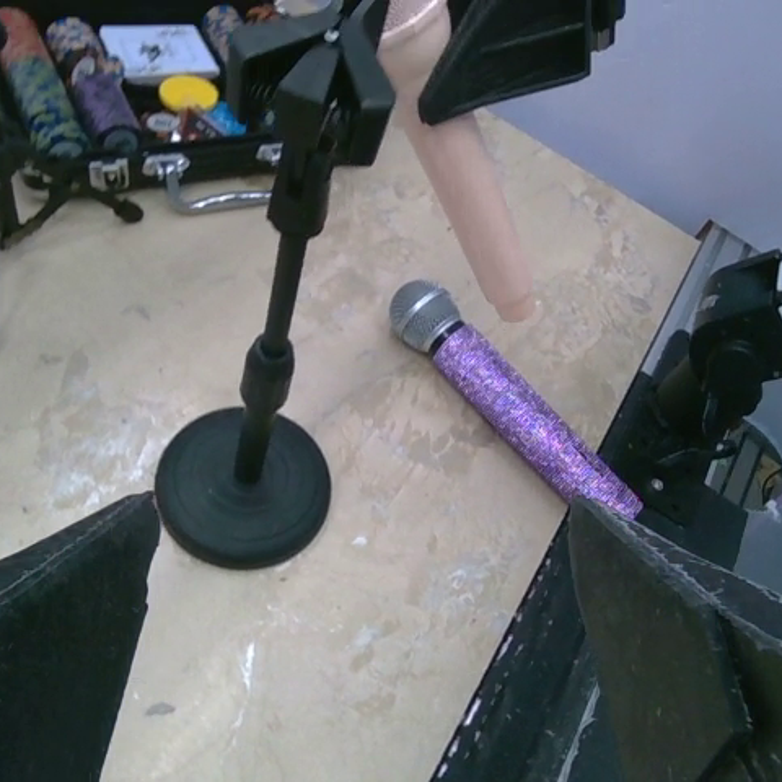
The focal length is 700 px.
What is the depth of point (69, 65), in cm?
58.4
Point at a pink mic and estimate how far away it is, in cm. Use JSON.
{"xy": [448, 145], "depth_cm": 34.0}
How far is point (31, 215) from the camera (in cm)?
52.6
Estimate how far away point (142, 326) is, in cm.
49.8
